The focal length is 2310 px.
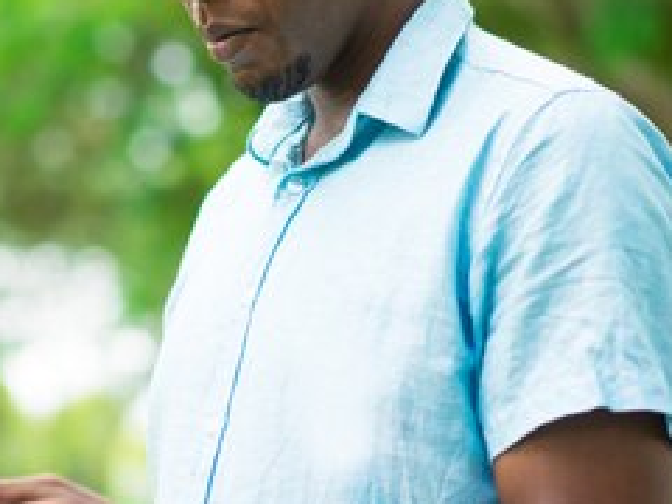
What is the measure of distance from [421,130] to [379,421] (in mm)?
305

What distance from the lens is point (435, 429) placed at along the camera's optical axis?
2.09 m

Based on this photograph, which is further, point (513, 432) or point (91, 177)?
point (91, 177)

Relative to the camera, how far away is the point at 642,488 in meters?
1.98

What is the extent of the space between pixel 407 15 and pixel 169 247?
69.2 ft

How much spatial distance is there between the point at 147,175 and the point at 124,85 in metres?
1.23

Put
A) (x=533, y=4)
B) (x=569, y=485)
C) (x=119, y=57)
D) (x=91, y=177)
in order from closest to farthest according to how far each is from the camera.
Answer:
(x=569, y=485)
(x=533, y=4)
(x=119, y=57)
(x=91, y=177)

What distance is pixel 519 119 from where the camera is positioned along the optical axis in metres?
2.13

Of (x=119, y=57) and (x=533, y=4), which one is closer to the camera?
(x=533, y=4)

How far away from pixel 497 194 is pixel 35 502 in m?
0.51

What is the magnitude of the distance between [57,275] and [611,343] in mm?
32963

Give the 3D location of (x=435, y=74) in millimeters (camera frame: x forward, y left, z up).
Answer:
(2278, -97, 175)

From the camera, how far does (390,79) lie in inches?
90.2

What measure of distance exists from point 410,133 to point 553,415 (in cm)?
39

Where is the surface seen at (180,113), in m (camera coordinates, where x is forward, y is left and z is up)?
(22.24, 1.50, 1.34)

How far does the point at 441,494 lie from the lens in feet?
6.88

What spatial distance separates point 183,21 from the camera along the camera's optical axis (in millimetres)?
18865

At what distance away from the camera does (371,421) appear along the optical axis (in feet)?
6.95

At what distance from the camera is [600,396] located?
196 cm

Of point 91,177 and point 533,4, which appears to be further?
point 91,177

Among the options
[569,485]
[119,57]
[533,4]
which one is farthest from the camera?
[119,57]

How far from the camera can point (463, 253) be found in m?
2.13

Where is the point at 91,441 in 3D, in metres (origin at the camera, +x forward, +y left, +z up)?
(68.89, 7.32, -5.66)
